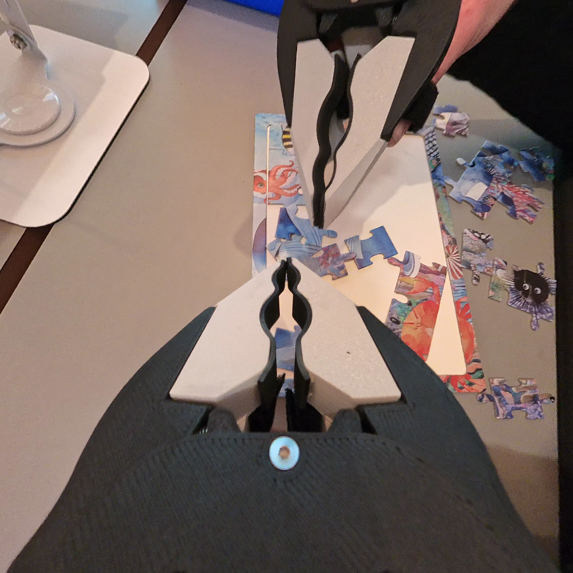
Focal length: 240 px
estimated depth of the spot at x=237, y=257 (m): 0.233
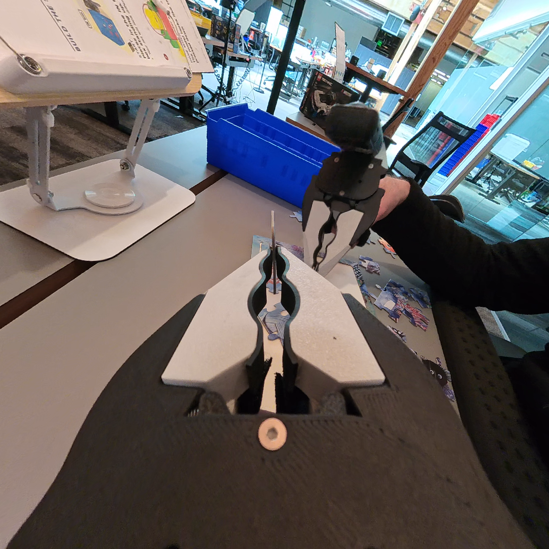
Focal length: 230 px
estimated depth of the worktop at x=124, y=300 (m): 0.256
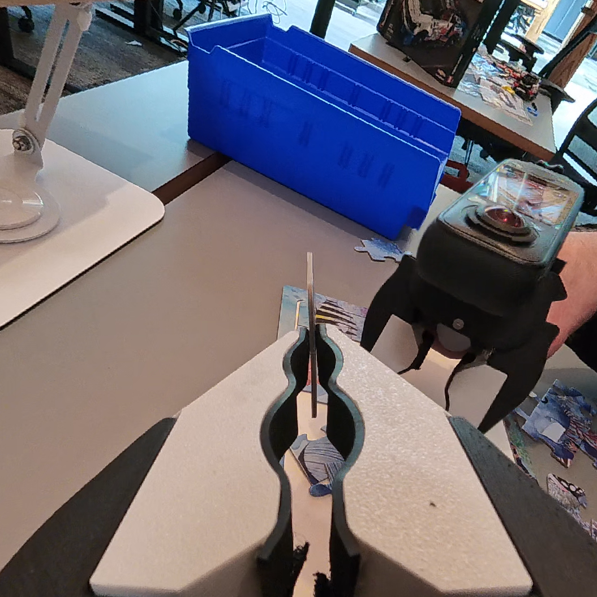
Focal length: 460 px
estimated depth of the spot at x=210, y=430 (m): 0.089
